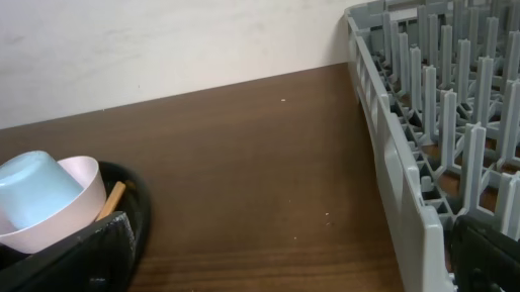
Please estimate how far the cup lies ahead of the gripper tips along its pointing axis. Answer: 18.6 centimetres.
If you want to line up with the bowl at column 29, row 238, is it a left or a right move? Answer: Left.
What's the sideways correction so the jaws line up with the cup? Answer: Left by 25.1 centimetres.
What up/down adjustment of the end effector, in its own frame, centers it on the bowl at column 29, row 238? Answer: Down by 17.3 centimetres.
